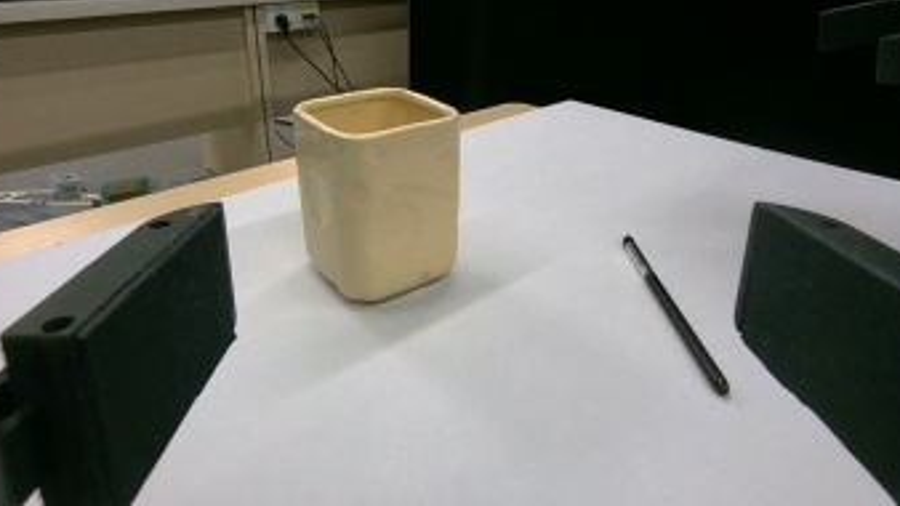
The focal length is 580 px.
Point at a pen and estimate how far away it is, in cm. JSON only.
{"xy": [656, 286], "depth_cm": 36.0}
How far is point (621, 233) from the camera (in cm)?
43.8
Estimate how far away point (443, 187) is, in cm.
34.0
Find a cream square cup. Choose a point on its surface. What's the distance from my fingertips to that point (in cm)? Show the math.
Where the fingertips would meet: pixel (488, 225), depth: about 11.4 cm
Cream square cup: pixel (363, 225), depth: about 31.9 cm
Forward = object depth - fingertip depth = 31.9 - 11.4 = 20.5 cm
Right of the fingertips: about -5.1 cm
Down from the fingertips: about 1.4 cm
Distance = sqrt(forward^2 + right^2 + down^2) = sqrt(20.5^2 + (-5.1)^2 + 1.4^2) = 21.2 cm
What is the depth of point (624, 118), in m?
0.710
